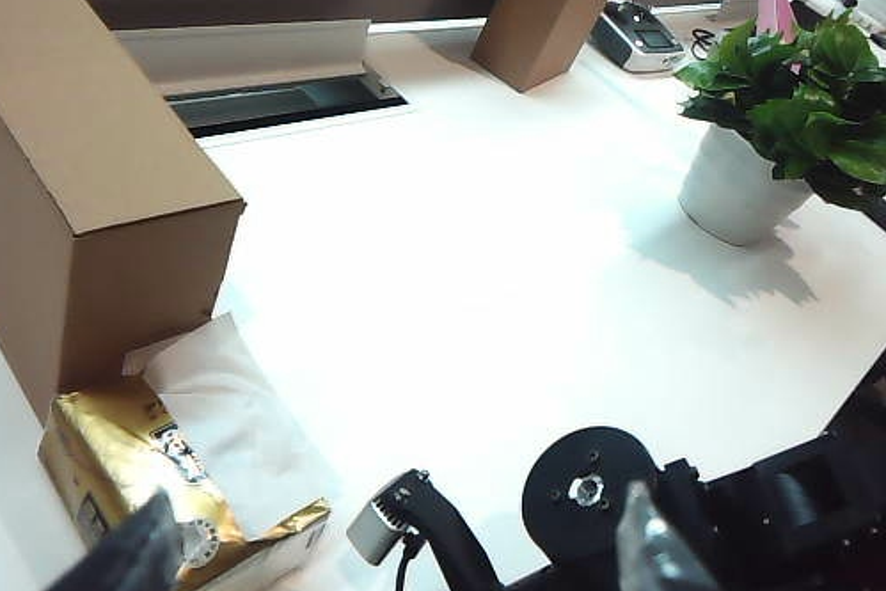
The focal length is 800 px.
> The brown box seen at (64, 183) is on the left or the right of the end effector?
left
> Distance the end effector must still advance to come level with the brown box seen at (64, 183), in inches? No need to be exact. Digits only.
11
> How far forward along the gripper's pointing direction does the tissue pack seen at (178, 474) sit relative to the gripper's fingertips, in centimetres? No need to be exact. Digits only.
24
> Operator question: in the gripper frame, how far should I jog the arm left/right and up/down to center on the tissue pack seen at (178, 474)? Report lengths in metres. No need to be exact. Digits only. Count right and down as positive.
-0.15, 0.25
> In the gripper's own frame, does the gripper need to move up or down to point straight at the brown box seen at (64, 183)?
down
